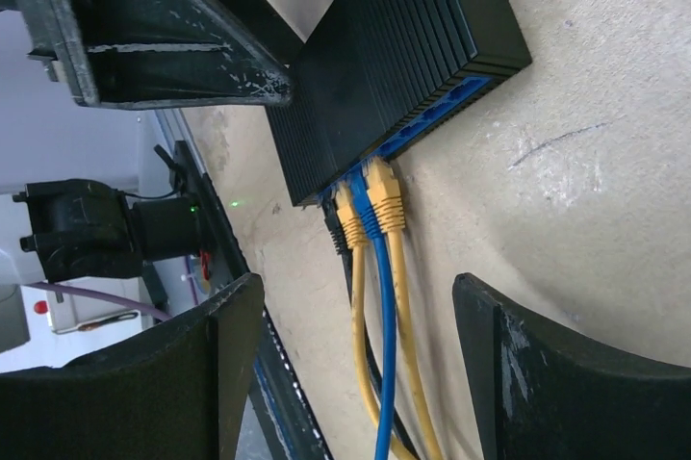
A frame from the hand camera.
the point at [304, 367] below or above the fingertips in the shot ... Below.
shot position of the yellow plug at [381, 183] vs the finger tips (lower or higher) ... Higher.
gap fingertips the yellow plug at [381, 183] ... 63 mm.
